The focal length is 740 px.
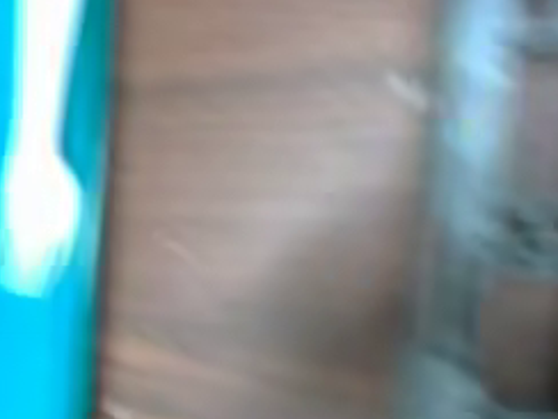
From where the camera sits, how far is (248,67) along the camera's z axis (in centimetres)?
27.3

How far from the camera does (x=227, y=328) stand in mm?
275

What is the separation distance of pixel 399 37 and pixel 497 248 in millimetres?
79

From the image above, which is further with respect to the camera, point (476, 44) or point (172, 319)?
point (172, 319)

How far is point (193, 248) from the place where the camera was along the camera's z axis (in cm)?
27.7

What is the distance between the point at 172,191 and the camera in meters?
0.278

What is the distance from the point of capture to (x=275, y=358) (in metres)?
0.273

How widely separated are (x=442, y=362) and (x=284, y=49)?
5.68 inches

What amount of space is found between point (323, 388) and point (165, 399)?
0.060 metres

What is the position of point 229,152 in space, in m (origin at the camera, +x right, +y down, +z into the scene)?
(-0.019, -0.021, 0.274)

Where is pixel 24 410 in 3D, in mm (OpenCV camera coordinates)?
(-101, 80, 282)

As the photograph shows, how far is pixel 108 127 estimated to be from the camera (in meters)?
0.279

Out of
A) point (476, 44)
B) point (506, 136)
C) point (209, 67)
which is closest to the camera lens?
point (476, 44)

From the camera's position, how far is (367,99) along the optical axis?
267 mm

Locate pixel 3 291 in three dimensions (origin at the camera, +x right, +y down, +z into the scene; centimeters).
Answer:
(-10.9, 3.3, 28.2)

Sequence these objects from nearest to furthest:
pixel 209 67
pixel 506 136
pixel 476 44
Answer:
pixel 476 44
pixel 506 136
pixel 209 67

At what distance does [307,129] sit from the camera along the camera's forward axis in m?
0.270

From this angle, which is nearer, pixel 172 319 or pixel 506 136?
pixel 506 136

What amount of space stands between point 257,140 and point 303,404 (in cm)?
9.7

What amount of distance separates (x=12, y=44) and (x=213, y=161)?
0.092 m

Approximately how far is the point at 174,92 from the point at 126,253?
0.208 ft

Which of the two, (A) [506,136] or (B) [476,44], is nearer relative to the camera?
(B) [476,44]

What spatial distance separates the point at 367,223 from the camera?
268 mm
